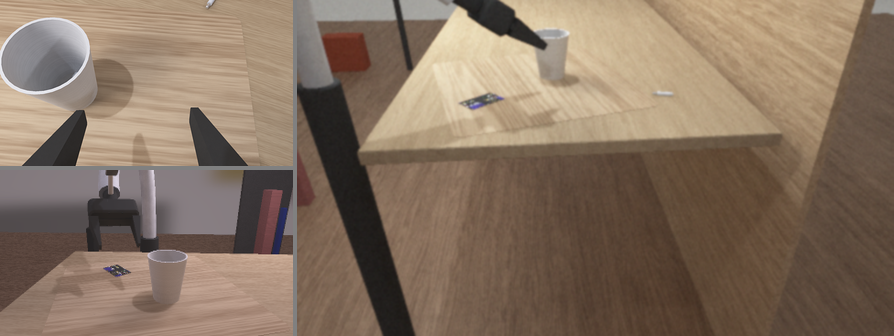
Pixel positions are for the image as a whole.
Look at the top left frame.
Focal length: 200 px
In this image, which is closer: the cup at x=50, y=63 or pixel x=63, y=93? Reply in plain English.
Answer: Of the cup at x=50, y=63 and pixel x=63, y=93, nearest the camera position is pixel x=63, y=93.
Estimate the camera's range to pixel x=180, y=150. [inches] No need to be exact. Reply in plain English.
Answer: The camera is separated from pixel x=180, y=150 by 11 in.
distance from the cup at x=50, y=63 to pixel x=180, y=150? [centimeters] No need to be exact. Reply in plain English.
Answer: The 3D distance between the cup at x=50, y=63 and pixel x=180, y=150 comes to 21 cm.
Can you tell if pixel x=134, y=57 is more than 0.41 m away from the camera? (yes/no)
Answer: no
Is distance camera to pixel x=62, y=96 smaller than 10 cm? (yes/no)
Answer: no
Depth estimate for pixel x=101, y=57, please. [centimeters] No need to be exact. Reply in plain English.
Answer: The z-distance from the camera to pixel x=101, y=57 is 32 cm.
